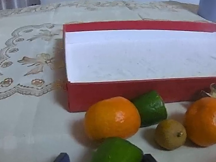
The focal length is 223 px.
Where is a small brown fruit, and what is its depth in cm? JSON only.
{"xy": [170, 134], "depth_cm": 17.3}
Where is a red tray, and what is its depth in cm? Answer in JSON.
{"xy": [173, 91], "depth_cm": 22.3}
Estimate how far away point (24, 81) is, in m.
0.268
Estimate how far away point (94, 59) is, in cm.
31.2
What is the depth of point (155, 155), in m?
0.178
